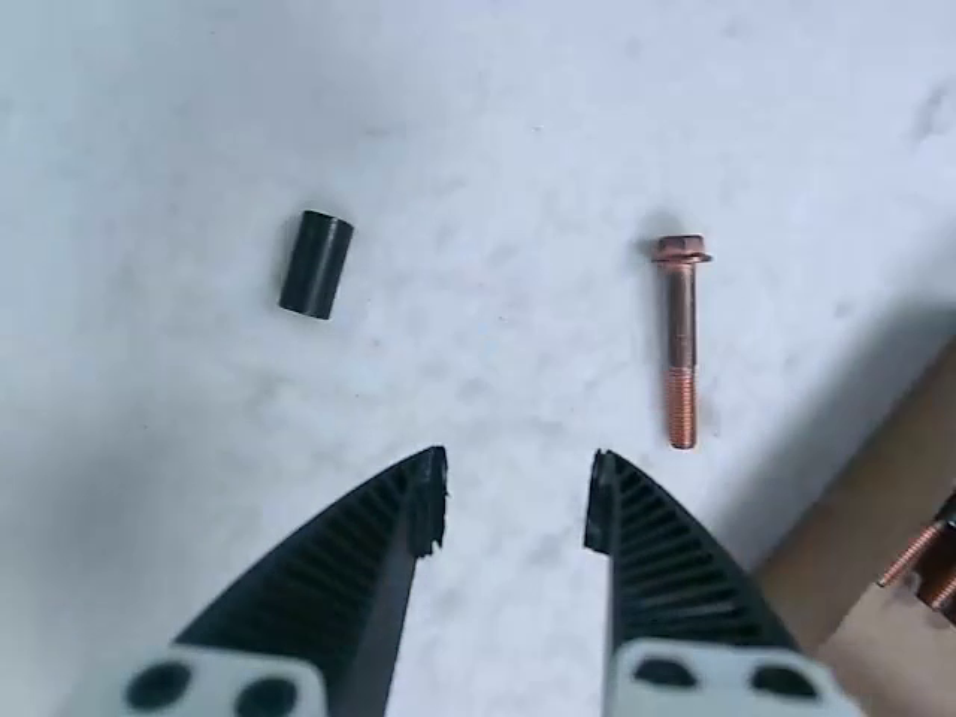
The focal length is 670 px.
How long is the sleeve physically?
3.2 centimetres
Find the true width of the sleeve.
1.6 centimetres
Estimate, in the real 3D scene, the distance from the sleeve near (315, 265) to the box near (882, 613).
22.9 centimetres
